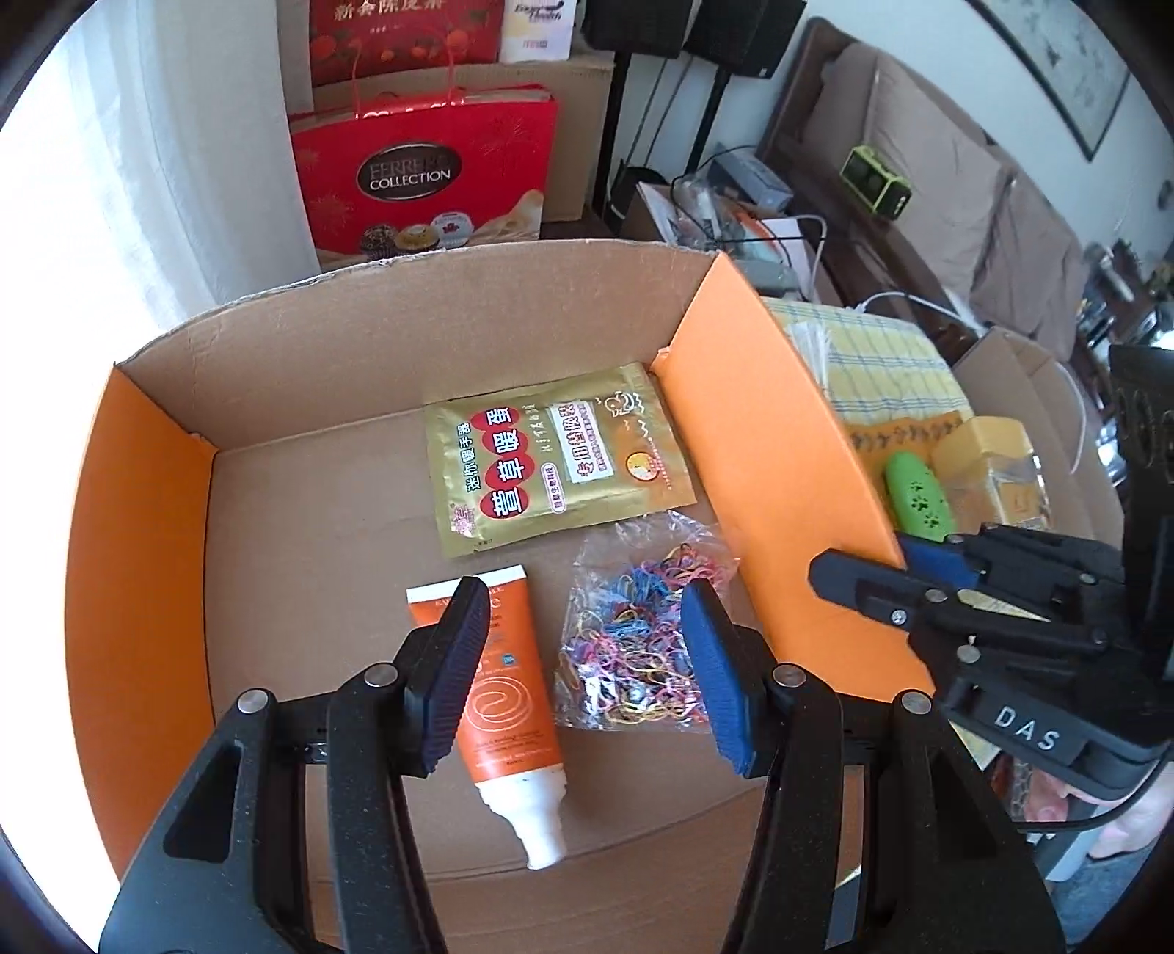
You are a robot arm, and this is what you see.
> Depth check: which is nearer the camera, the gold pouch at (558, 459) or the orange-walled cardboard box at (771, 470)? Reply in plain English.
From the camera's viewpoint, the closer of the gold pouch at (558, 459) and the orange-walled cardboard box at (771, 470) is the orange-walled cardboard box.
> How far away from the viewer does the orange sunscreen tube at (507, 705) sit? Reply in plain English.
Judging by eye, the orange sunscreen tube at (507, 705) is 5.9 inches from the camera.
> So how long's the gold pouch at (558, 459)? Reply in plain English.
In real life, the gold pouch at (558, 459) is about 4.9 inches long.
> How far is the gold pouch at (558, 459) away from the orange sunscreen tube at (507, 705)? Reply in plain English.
The vector from the gold pouch at (558, 459) to the orange sunscreen tube at (507, 705) has a length of 4.5 inches.
